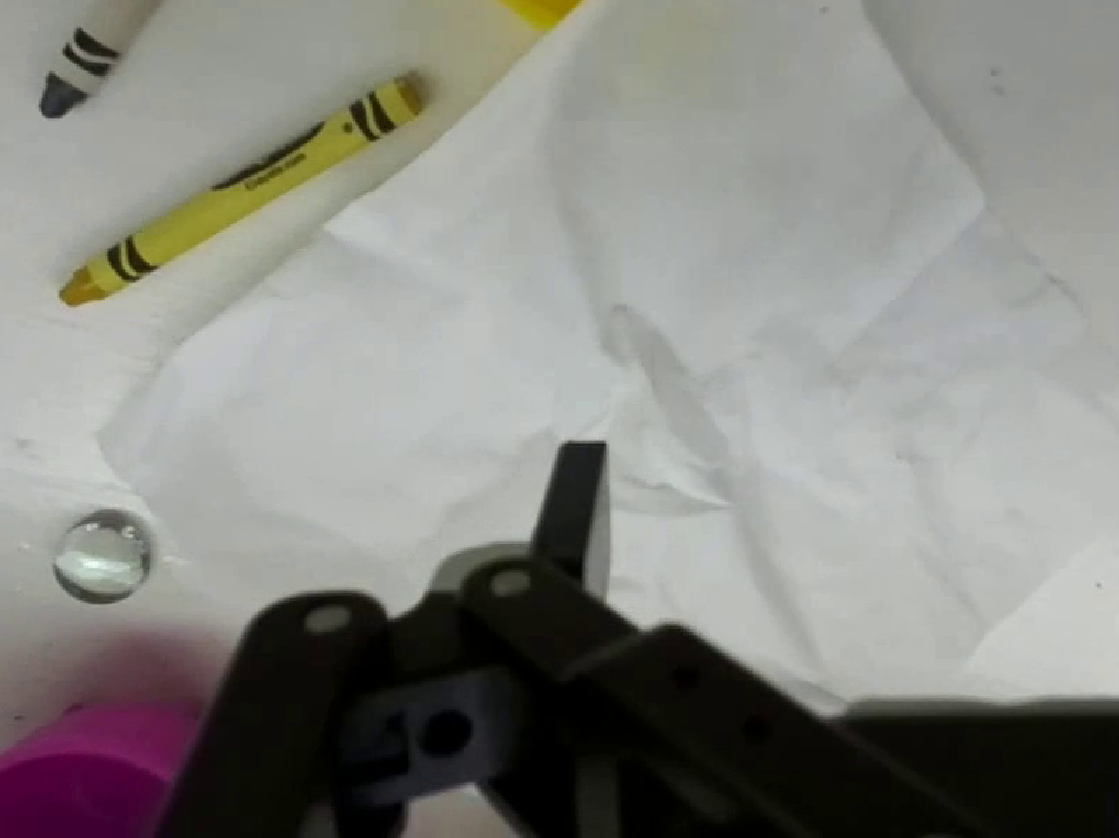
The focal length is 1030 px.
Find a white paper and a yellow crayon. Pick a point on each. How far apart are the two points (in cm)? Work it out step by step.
White paper: at (685, 268), depth ≈ 23.6 cm
Yellow crayon: at (386, 107), depth ≈ 22.0 cm
Difference in the image plane ≈ 7.2 cm
Depth difference = 23.6 - 22.0 = 1.6 cm
Distance = sqrt(difference in the image plane^2 + depth difference^2) = sqrt(7.2^2 + 1.6^2) = 7.4 cm
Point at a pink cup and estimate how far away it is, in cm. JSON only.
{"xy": [75, 784], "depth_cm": 22.0}
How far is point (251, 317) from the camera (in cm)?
23.0
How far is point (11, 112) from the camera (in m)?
0.219
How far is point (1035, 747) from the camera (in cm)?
9.2
